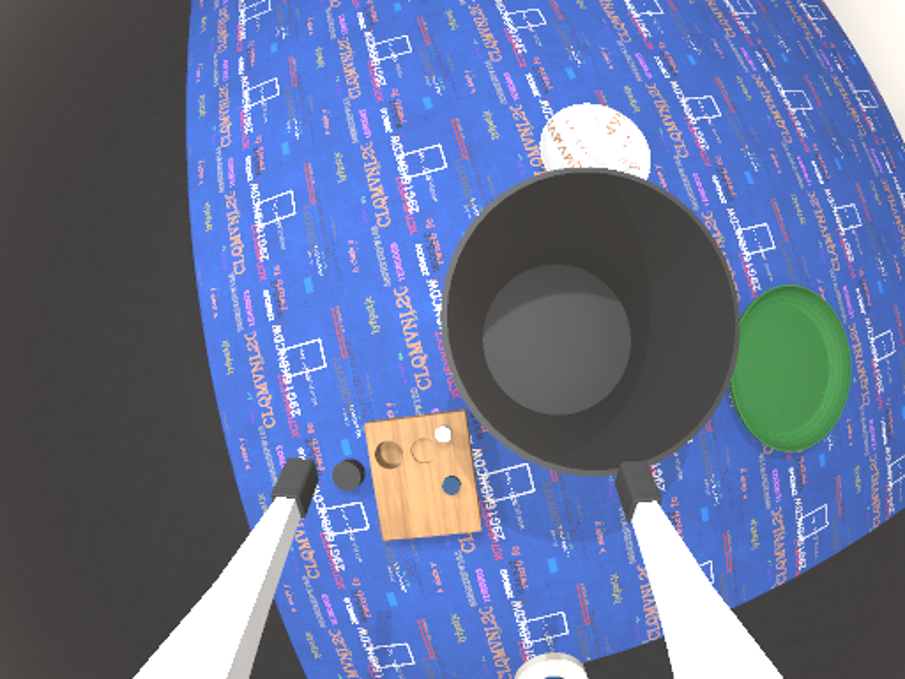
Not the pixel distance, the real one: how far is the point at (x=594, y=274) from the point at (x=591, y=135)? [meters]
0.17 meters
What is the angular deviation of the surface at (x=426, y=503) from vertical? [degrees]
90 degrees
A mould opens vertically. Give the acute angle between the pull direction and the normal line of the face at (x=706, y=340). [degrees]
85 degrees
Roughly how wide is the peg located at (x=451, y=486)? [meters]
0.02 meters
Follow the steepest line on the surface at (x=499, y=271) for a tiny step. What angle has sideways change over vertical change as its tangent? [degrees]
9 degrees
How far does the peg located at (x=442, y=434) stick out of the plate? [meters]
0.02 meters
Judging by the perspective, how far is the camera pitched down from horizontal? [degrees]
84 degrees
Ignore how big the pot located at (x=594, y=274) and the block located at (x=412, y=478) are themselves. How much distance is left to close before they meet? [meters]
0.03 meters
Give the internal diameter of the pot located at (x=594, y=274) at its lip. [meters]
0.21 meters
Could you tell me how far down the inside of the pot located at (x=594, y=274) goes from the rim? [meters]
0.19 meters
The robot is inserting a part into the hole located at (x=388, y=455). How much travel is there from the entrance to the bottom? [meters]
0.03 meters
